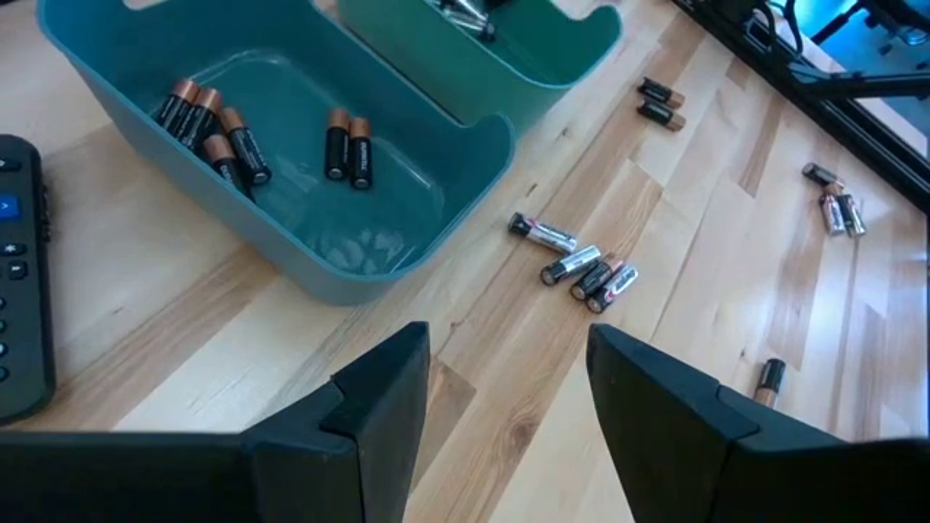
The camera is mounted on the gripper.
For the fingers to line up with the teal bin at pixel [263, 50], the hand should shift 14.9 cm to the left.
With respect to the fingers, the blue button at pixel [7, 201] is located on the left.
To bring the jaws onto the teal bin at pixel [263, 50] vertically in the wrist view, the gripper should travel 8.5 cm up.
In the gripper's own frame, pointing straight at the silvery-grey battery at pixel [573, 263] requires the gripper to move down.
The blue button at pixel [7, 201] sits 21.2 cm from the camera.
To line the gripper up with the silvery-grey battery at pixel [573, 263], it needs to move 6.2 cm to the right.
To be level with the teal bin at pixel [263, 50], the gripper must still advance 24.7 cm.
